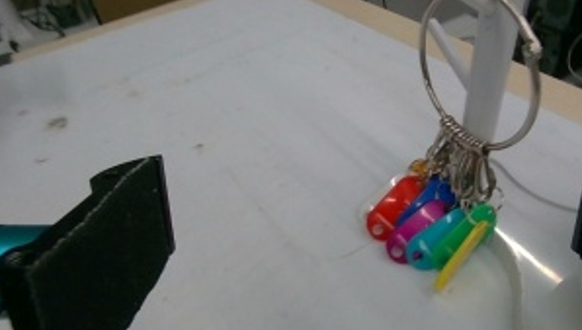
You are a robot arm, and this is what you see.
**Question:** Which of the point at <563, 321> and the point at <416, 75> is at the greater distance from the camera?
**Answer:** point at <416, 75>

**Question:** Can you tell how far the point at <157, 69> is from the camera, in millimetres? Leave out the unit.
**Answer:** 474

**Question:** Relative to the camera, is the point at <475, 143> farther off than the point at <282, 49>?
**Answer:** No

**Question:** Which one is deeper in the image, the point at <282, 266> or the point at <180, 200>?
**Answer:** point at <180, 200>

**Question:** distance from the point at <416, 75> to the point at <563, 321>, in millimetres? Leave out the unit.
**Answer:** 259

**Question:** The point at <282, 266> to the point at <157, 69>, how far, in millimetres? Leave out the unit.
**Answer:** 305

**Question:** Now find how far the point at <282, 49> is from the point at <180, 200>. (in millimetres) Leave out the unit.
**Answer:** 230

